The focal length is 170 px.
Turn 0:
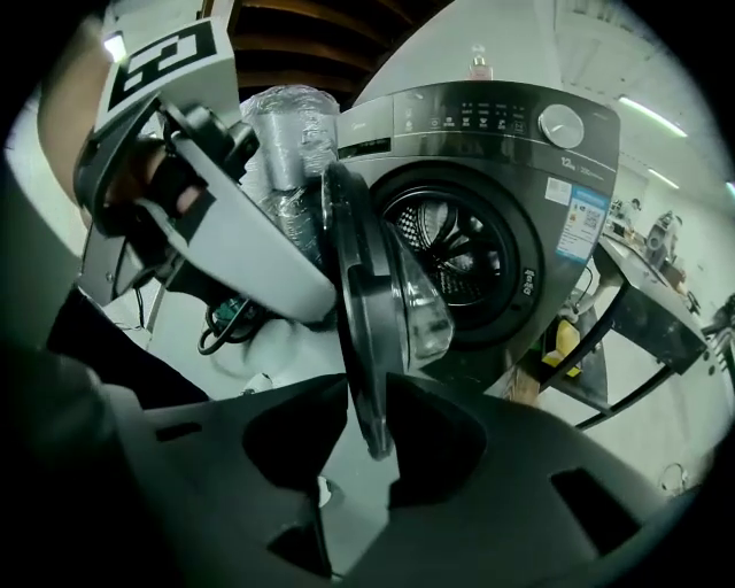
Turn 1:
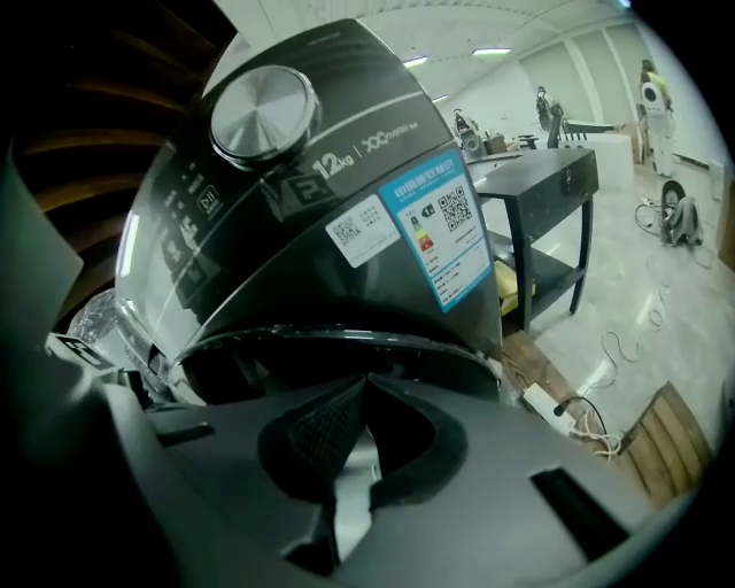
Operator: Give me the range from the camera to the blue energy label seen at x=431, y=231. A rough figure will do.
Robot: About 11 centimetres from the camera.
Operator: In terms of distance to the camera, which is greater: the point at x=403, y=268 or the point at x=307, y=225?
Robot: That's the point at x=403, y=268.
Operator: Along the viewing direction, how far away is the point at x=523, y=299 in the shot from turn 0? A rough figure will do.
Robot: About 27 centimetres.
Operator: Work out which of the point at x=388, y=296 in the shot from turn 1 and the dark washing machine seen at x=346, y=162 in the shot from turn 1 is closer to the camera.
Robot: Closer: the dark washing machine seen at x=346, y=162 in the shot from turn 1
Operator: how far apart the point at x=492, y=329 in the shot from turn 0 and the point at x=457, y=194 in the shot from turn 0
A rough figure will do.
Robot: Looks like 31 centimetres.
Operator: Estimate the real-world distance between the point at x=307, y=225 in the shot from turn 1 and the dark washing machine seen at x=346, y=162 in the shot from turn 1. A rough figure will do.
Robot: Straight line: 5 centimetres.
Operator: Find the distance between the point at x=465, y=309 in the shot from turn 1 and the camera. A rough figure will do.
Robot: Somewhere near 15 centimetres.
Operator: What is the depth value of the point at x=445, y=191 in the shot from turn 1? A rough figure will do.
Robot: 10 centimetres.
